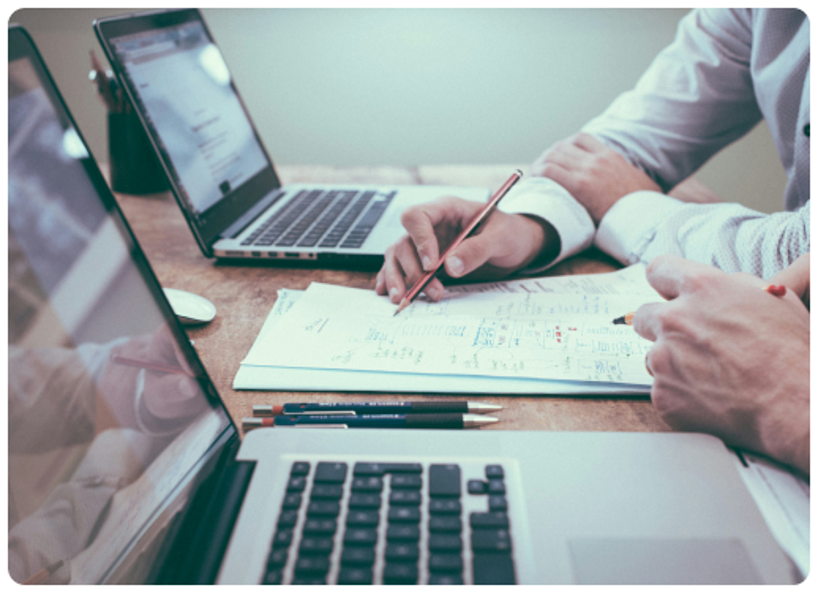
* **the black pen @ (375, 421) size along longest axis (m):** 0.142
* **the open notebook size along longest axis (m):** 0.274
* **d(the laptop keyboard @ (389, 525), the black pen @ (375, 421)) (m):** 0.082
* **nearer of the open notebook and the black pen @ (375, 421):** black pen
* **the laptop keyboard @ (389, 525) camera distance (m):** 0.316
